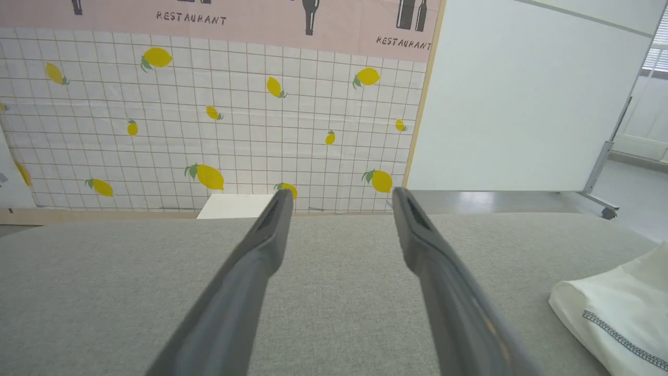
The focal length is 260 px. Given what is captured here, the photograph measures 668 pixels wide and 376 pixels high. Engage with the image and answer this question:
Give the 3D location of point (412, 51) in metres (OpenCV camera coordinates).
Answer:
(0.247, -0.389, 0.784)

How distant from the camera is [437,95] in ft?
3.449

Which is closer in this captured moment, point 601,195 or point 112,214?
point 112,214

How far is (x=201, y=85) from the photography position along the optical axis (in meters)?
0.739

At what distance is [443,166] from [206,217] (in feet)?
3.288

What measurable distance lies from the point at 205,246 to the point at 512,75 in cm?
129.4

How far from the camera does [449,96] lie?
1.059 meters

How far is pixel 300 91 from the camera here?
78.6 cm

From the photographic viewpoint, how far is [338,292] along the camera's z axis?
0.855 ft

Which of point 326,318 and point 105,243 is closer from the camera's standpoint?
point 326,318

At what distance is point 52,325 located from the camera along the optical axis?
0.205 metres

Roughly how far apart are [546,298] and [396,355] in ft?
0.646

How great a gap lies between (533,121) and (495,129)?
196 millimetres

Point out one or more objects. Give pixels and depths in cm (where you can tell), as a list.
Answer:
- garment (616,308)
- white panel (522,94): 110.3 cm
- lemon-patterned wall (209,115): 77.5 cm

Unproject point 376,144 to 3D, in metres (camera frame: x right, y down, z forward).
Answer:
(0.153, -0.116, 0.889)

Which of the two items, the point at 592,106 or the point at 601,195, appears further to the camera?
the point at 601,195

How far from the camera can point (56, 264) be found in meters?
0.275

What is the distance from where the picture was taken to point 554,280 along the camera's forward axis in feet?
0.994
